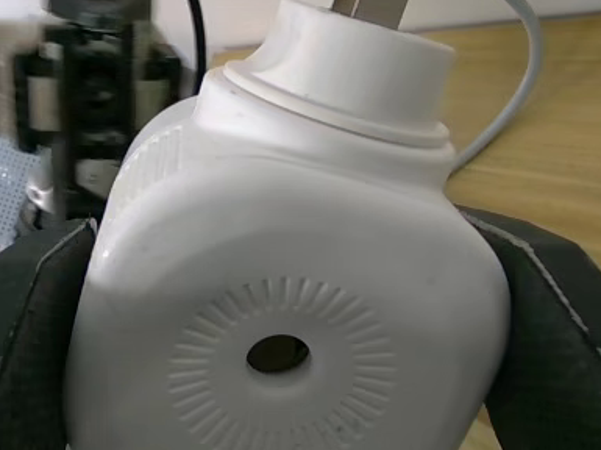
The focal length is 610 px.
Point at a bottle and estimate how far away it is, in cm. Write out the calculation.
Location: (289, 333)
Edge pixels: (102, 224), (505, 337)
Span in the image = sqrt((505 - 102)^2 + (337 - 224)^2) = 419 px
Actual span ≈ 5.4 cm
Depth = focal length * actual span / span in the image = 610 * 5.4 / 419 = 7.9 cm
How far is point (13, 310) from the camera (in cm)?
7.0
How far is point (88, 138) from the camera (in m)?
0.21
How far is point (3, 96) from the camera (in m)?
0.22
